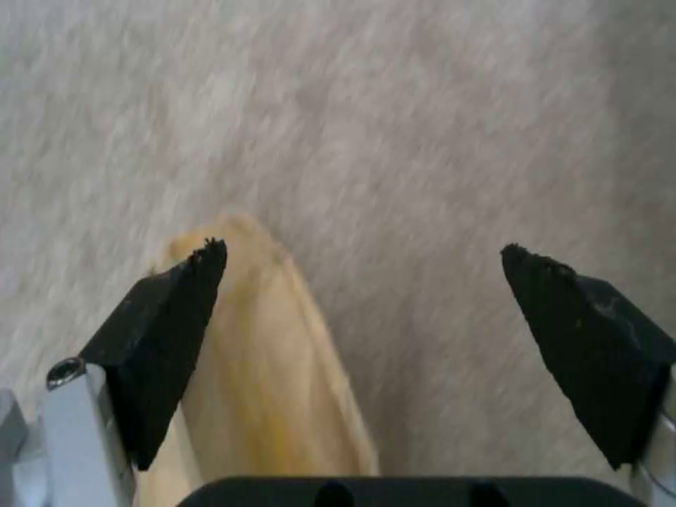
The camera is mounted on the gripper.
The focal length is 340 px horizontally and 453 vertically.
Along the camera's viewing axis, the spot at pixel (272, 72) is 241 millimetres out.
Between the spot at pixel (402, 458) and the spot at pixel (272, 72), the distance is 201 millimetres.
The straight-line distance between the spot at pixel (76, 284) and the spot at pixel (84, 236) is 22 millimetres.
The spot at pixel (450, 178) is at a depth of 216 millimetres.
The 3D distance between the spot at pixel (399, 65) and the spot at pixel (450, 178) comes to 79 millimetres.
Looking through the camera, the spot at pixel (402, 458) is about 161 millimetres away.
